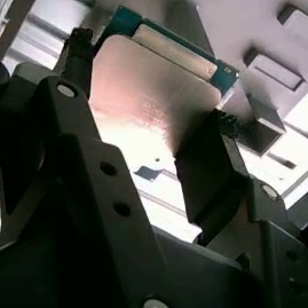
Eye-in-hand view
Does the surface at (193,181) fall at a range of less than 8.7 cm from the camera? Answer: no
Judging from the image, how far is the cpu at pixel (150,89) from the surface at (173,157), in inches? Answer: 1.1 in
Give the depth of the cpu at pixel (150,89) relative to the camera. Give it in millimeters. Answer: 141 mm
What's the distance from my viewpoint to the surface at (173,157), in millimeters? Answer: 158 mm
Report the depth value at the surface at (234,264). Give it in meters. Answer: 0.096 m
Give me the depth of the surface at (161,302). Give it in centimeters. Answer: 6.6 cm
